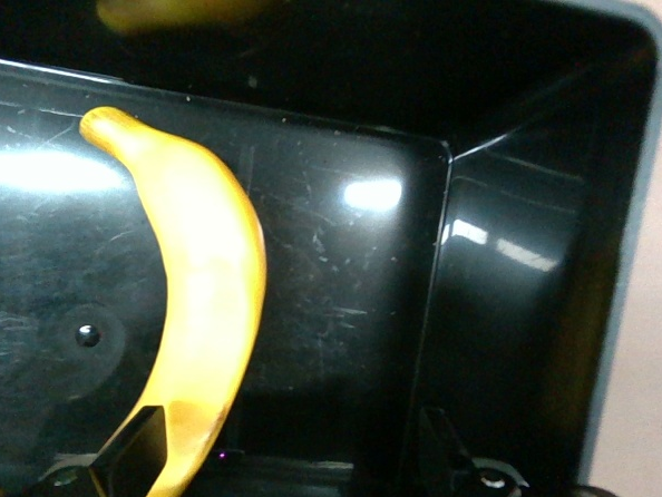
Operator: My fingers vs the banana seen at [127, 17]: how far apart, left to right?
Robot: left by 49 mm
